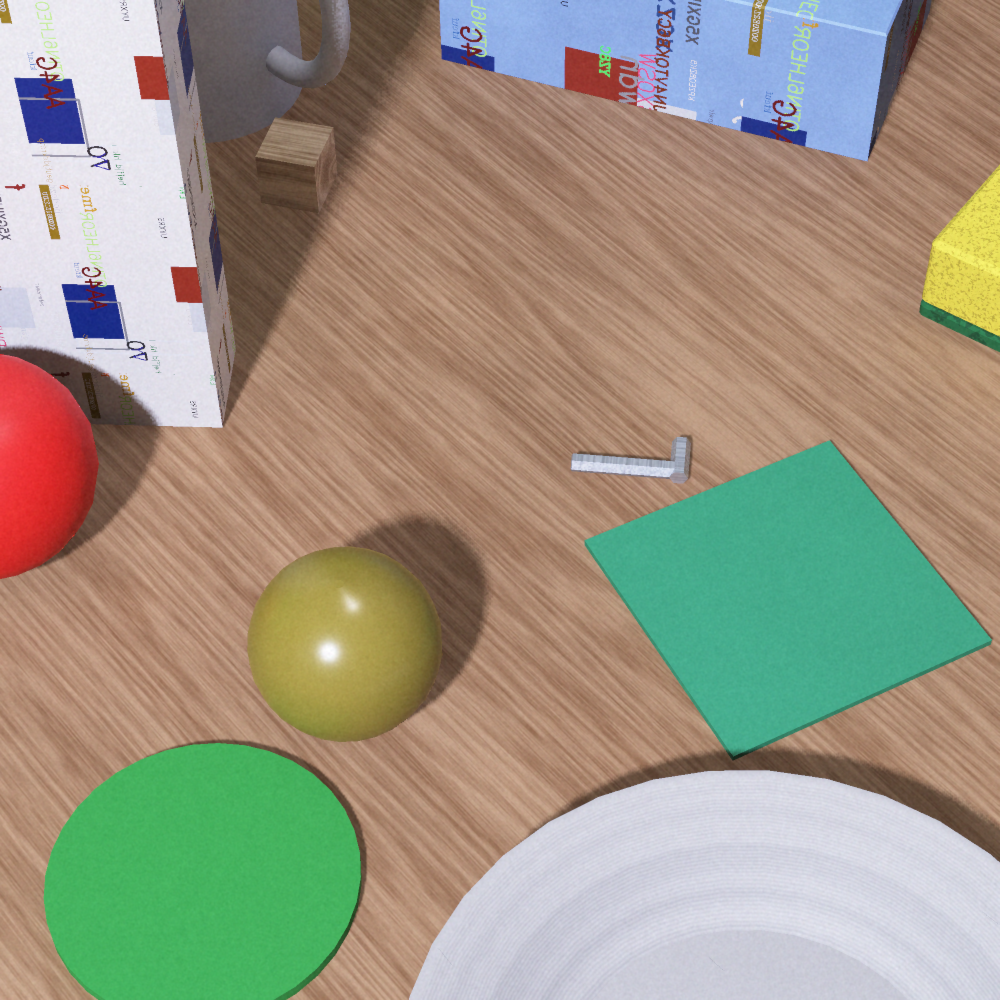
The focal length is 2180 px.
the ball located at x=344, y=644 depth (from camera):
24.0 in.
depth margin the cube located at x=296, y=165 over the coaster located at x=203, y=878:
6.5 in.
depth of the tile located at x=784, y=598:
26.7 in.
camera depth of the spot at x=92, y=490:
26.6 in.
range to the spot at x=89, y=801:
24.9 in.
